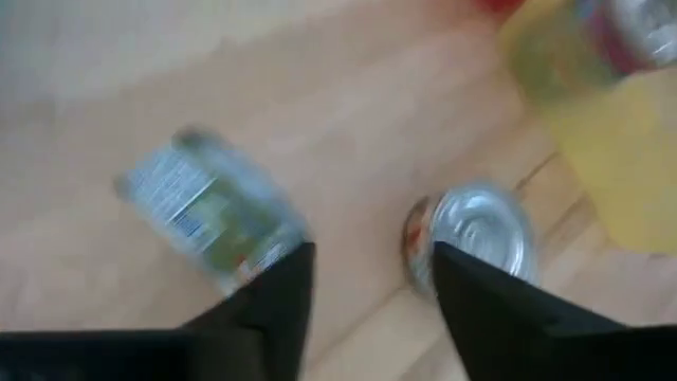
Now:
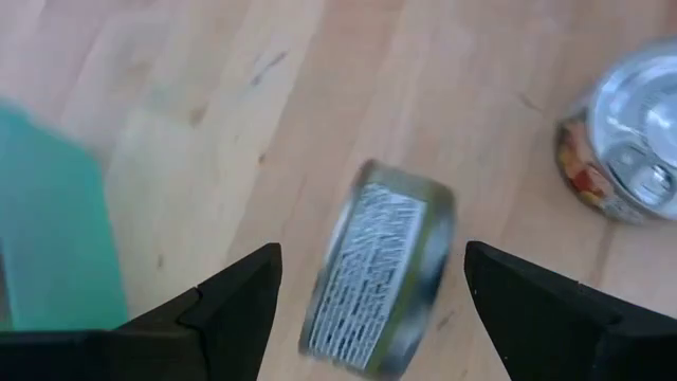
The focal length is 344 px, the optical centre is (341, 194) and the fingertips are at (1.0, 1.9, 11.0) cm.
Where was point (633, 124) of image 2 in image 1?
[454, 227]
